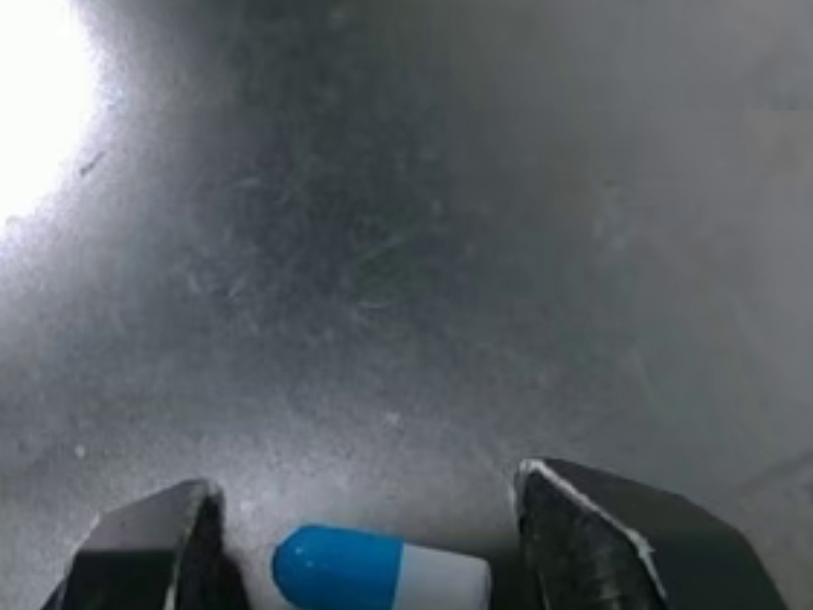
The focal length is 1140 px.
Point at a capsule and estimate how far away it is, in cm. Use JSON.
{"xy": [376, 582], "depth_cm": 10.2}
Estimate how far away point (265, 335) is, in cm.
11.1
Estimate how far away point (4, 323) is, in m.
0.112
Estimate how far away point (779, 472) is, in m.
0.105
